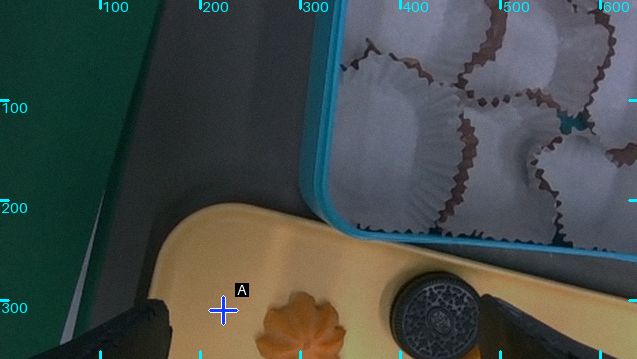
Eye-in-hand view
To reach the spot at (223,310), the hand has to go left.
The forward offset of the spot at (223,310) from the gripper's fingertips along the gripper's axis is 2.2 inches.
